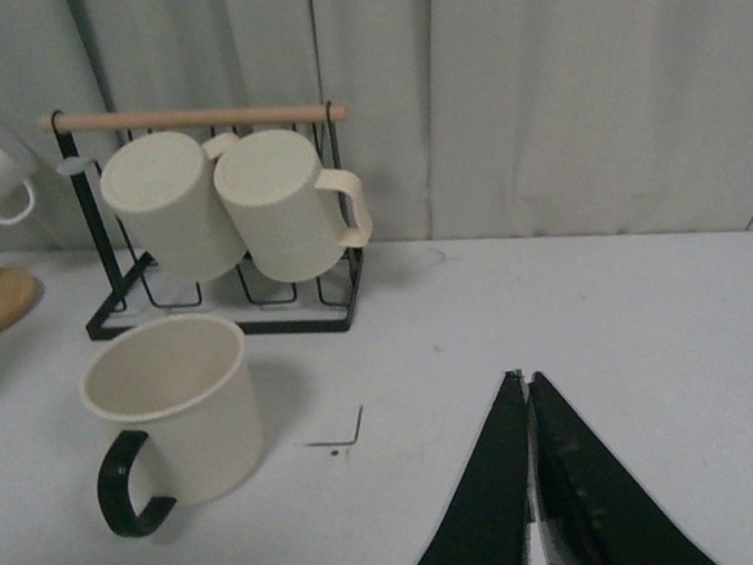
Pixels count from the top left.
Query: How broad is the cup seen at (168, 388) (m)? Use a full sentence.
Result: A grasp on the cup seen at (168, 388) requires a jaw opening of about 0.082 meters.
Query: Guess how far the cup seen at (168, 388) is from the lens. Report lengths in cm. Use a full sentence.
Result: Along the camera's viewing axis, the cup seen at (168, 388) is 41.3 centimeters out.
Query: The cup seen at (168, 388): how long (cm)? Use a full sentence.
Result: The real-world length of the cup seen at (168, 388) comes to approximately 11.5 centimeters.
